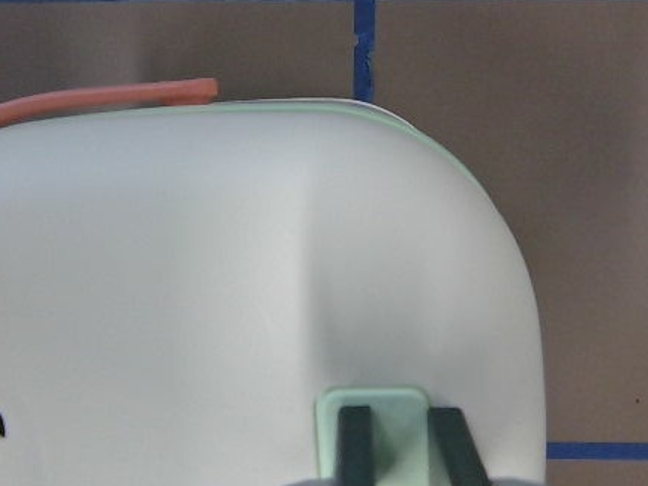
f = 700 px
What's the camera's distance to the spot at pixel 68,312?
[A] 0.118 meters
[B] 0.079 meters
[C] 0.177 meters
C
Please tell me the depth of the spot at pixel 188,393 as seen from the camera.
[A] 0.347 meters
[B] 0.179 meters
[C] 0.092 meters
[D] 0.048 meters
B
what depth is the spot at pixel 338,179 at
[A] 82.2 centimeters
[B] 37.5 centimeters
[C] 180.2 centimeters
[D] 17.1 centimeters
D
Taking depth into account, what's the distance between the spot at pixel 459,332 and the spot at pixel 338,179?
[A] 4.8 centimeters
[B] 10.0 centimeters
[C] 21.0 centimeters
A
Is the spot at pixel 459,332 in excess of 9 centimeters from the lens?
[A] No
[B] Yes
B
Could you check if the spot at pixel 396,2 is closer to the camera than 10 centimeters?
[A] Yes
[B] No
B
